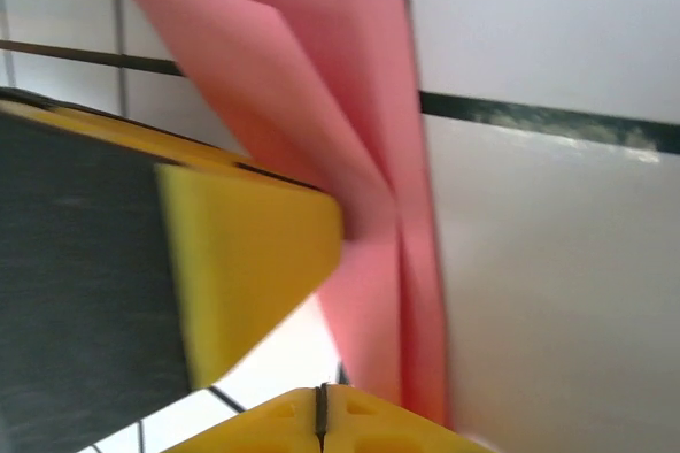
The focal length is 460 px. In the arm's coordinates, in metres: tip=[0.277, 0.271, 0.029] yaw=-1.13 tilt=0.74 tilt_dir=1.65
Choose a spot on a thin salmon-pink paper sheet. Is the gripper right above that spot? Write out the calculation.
Thin salmon-pink paper sheet: at (295, 51)
Where the gripper would land: (369, 379)
Gap right in the picture ≈ -0.017 m
Gap up in the picture ≈ 0.073 m
Picture right, in the arm's axes = (cos(yaw), sin(yaw)) = (cos(-1.13), sin(-1.13)) = (0.427, -0.904)
Picture up, in the arm's axes = (-sin(yaw), cos(yaw)) = (0.904, 0.427)
Move = gap right · picture right + gap up · picture up = -0.017 · (0.427, -0.904) + 0.073 · (0.904, 0.427) = (0.059, 0.047) m
Target = tip + move = (0.277, 0.271) + (0.059, 0.047) = (0.336, 0.318) m
Length of the move = √(0.059² + 0.047²) = 0.075 m
Lined up (within 0.02 m)? 0.075 ≥ 0.02, so no
